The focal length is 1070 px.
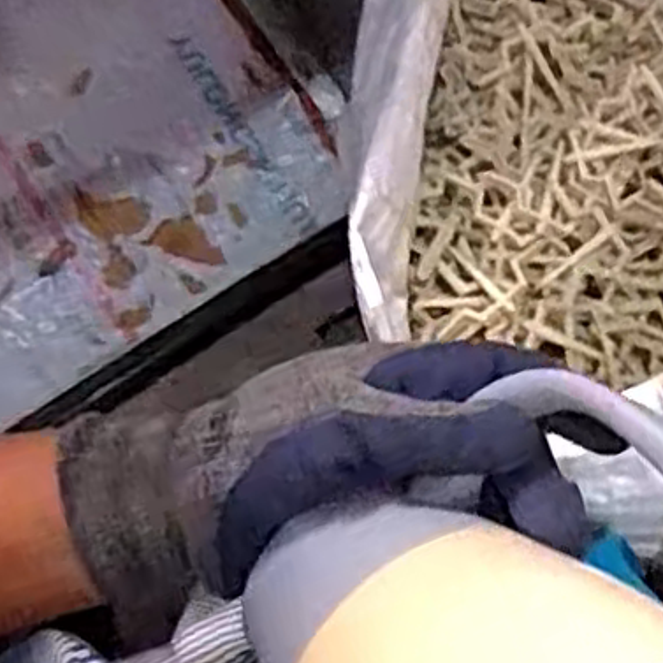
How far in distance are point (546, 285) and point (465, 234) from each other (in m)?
0.065

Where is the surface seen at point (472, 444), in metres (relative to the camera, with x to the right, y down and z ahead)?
(0.046, 0.036, 0.348)

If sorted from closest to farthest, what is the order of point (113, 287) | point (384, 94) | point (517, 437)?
point (517, 437), point (384, 94), point (113, 287)

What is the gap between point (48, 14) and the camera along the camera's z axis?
0.994 meters

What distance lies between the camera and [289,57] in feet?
3.376

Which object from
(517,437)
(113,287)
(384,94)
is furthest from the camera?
(113,287)

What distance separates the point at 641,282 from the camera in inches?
25.75

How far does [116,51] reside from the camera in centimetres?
99.9

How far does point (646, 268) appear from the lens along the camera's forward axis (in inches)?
25.96

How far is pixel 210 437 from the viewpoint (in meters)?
0.358

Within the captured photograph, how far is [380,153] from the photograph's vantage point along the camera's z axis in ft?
2.094

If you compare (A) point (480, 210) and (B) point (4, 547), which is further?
(A) point (480, 210)

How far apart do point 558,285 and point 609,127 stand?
0.364ft

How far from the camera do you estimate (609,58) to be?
2.344 feet

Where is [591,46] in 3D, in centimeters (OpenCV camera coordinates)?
(18.0, -19.7, 71.1)

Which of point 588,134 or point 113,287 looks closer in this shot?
point 588,134

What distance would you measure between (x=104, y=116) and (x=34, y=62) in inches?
3.09

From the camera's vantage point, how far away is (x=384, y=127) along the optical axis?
64.6 cm

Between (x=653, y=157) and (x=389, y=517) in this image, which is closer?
(x=389, y=517)

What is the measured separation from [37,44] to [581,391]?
78.9 centimetres

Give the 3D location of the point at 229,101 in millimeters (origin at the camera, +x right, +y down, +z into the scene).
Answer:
(-95, -217, 1010)

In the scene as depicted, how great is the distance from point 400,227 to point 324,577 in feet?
1.051

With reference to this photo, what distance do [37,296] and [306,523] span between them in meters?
0.632
